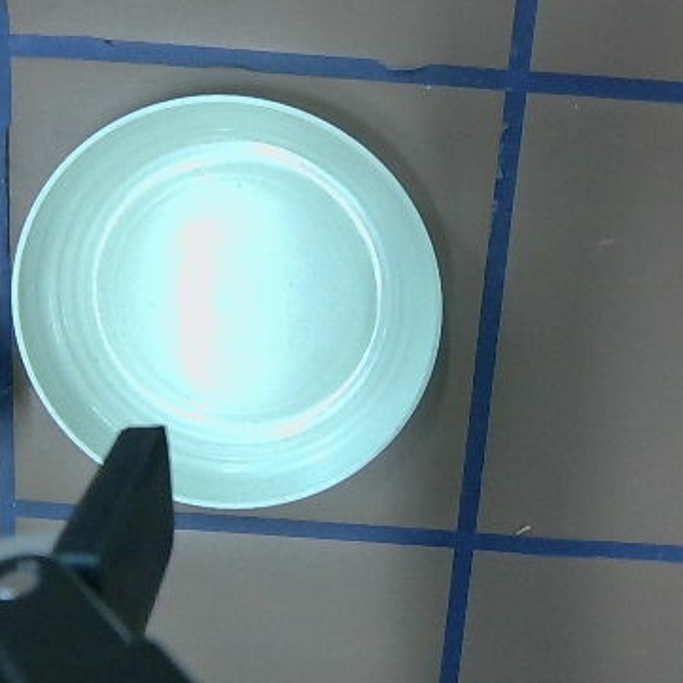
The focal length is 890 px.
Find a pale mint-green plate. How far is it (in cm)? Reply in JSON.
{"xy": [227, 280], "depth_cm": 42.2}
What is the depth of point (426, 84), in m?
0.408
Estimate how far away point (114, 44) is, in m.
0.406
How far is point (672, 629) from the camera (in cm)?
47.1
